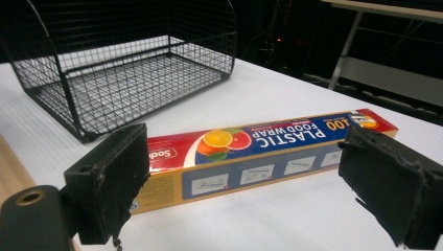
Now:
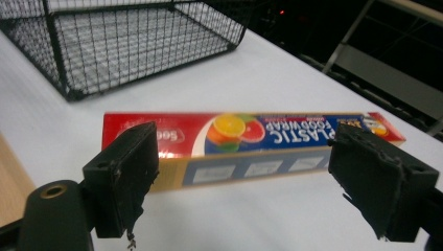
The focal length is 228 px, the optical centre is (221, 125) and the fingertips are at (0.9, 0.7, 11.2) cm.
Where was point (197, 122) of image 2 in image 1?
[189, 140]
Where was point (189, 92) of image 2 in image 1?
[187, 120]
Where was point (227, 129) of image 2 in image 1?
[215, 141]
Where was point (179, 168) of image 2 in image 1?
[175, 182]
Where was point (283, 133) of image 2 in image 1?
[269, 138]
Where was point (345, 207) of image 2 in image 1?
[348, 204]
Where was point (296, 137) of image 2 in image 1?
[282, 140]
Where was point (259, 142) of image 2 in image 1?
[246, 149]
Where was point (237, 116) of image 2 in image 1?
[225, 130]
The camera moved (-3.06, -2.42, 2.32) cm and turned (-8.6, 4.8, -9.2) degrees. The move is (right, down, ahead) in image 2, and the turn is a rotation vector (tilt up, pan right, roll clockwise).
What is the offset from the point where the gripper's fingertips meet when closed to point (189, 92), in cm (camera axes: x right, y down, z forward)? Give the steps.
Match in image 1: (187, 120)
Lens distortion: small
With the camera's turn undone = (187, 120) rotated by (8.6, -4.8, 9.2) degrees = (171, 78)
Shift in x = 171 − 189 = -18 px
Pixels from centre = 171 − 221 = -50 px
Depth = (focal length × move right − pixels from centre × move ahead) / shift = (228 × (-3.06) − (-50) × 2.32) / (-18) = (-697.68 − (-116)) / (-18) = -581.68 / (-18) = 32.3 cm
Right of the camera = (x − centre x) × depth / focal length = (189 − 221) × 32.3 / 228 = -4.5 cm
Down from the camera = (y − centre y) × depth / focal length = (92 − 125) × 32.3 / 228 = -4.7 cm
From the fingertips = (right, down, depth) − fingertips = (-4.5, -4.7, 32.3) − (0.9, 0.7, 11.2) = (-5.4, -5.4, 21.1) cm
If I closed now, would that point be between the fingertips? no
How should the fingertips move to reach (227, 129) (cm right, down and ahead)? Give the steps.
Match in image 1: (215, 141)
Lens distortion: small
With the camera's turn undone = (215, 141) rotated by (8.6, -4.8, 9.2) degrees = (196, 104)
Shift in x = 196 − 227 = -31 px
Pixels from centre = 196 − 221 = -25 px
Depth = (focal length × move right − pixels from centre × move ahead) / shift = (228 × (-3.06) − (-25) × 2.32) / (-31) = (-697.68 − (-58)) / (-31) = -639.68 / (-31) = 20.6 cm
Right of the camera = (x − centre x) × depth / focal length = (227 − 221) × 20.6 / 228 = 0.5 cm
Down from the camera = (y − centre y) × depth / focal length = (129 − 125) × 20.6 / 228 = 0.4 cm
From the fingertips = (right, down, depth) − fingertips = (0.5, 0.4, 20.6) − (0.9, 0.7, 11.2) = (-0.4, -0.3, 9.4) cm
If I closed now, would that point be between the fingertips? no
